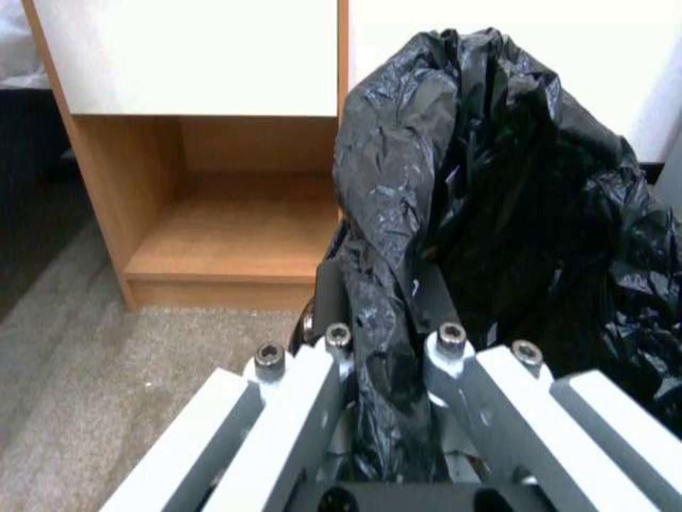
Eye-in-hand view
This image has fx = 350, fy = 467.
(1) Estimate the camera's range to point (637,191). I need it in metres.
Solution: 0.17 metres
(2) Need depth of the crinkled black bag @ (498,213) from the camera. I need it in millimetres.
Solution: 176 millimetres
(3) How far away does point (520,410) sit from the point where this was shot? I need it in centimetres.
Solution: 7 centimetres
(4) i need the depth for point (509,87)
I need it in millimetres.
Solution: 146 millimetres
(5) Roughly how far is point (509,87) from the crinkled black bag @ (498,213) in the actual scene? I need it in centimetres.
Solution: 5 centimetres
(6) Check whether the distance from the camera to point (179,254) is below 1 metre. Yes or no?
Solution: yes
